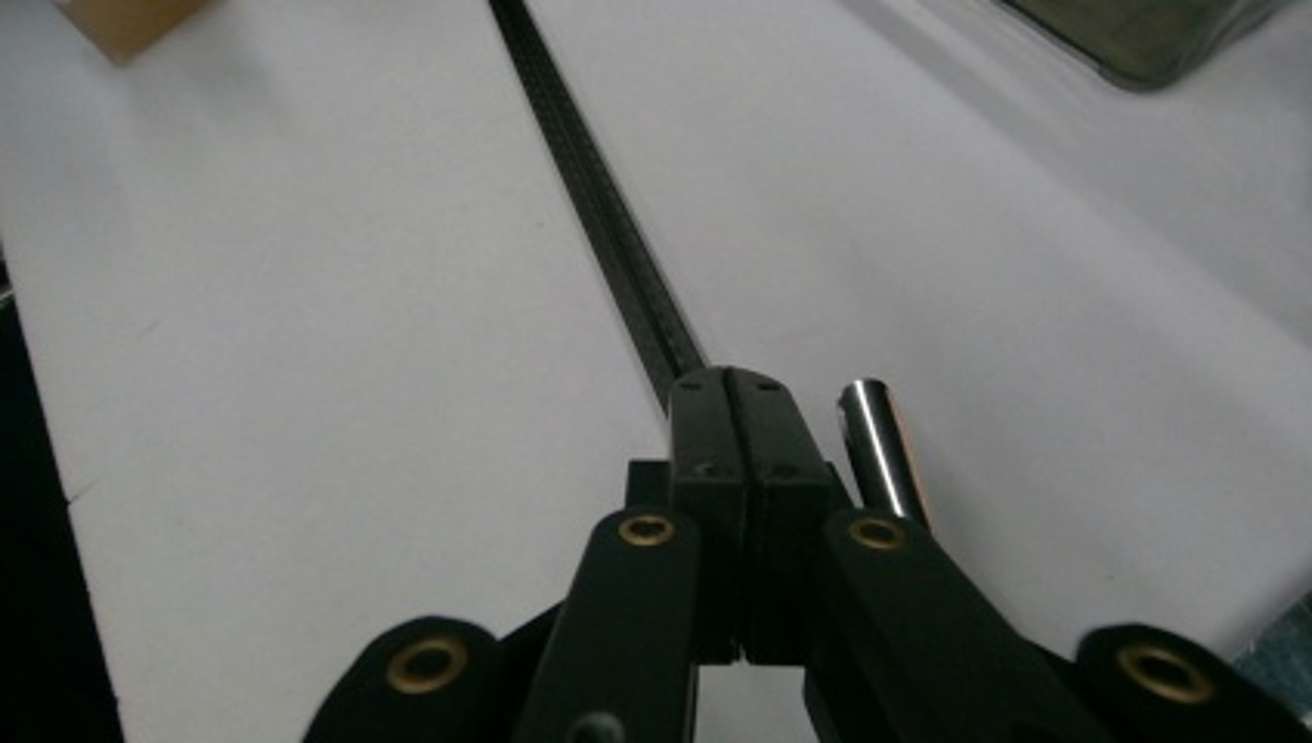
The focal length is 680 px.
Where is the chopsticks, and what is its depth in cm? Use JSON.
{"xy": [598, 233], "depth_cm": 16.5}
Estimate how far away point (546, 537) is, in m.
0.138
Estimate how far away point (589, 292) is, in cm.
16.1
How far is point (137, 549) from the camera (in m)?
0.151
